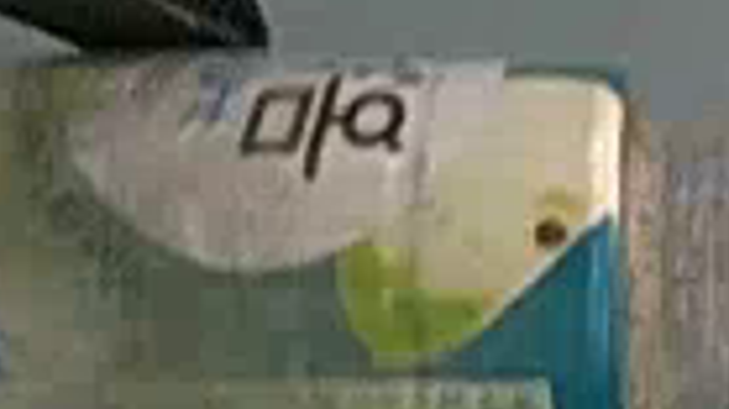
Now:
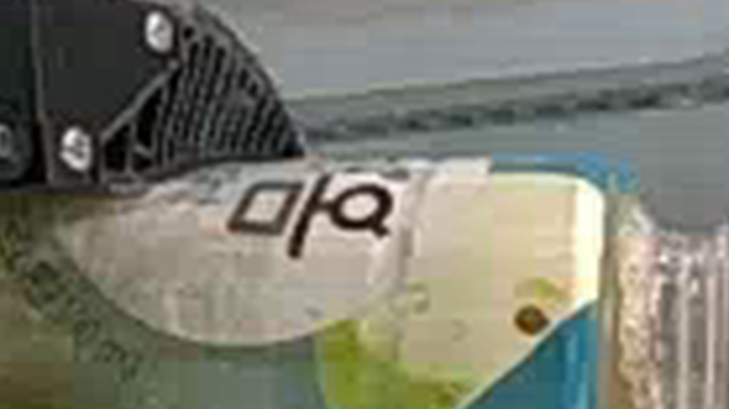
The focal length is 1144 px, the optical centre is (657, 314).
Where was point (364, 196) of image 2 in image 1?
moved
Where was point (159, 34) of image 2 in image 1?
moved
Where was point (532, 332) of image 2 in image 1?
moved
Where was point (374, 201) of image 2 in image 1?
moved
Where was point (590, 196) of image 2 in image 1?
moved
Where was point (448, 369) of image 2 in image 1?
moved
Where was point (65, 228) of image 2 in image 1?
moved
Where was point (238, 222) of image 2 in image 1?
moved
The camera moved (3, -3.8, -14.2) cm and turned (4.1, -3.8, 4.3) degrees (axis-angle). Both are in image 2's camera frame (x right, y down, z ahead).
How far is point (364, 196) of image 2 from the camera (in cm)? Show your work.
In image 1: it moved, so can't triangulate
Depth: about 15.0 cm
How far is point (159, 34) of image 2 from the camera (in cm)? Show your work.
In image 1: it moved, so can't triangulate
Depth: about 15.1 cm
